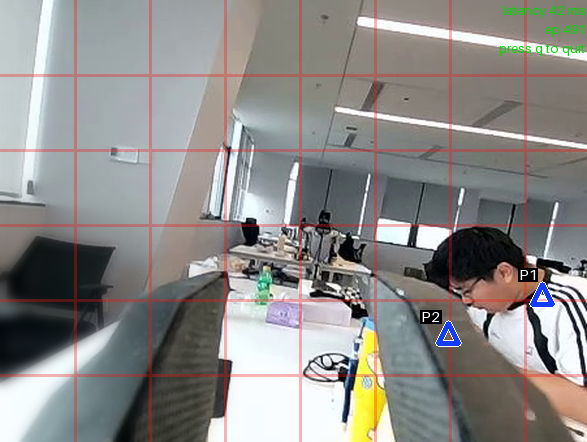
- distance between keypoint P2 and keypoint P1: 1.253 meters.
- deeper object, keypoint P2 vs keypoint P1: Keypoint P1.
